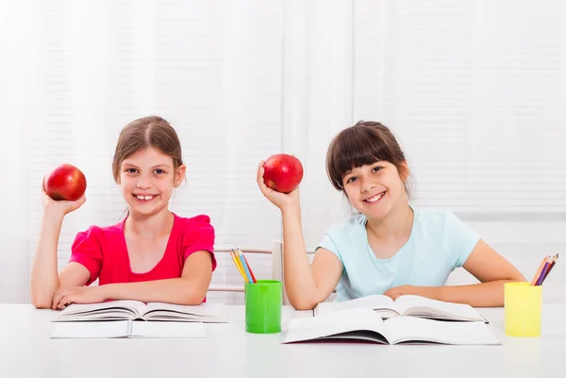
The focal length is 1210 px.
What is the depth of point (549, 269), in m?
2.338
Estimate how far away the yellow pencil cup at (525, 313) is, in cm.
235.9
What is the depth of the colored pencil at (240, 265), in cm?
238.5
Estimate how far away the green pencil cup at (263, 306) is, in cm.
237.2
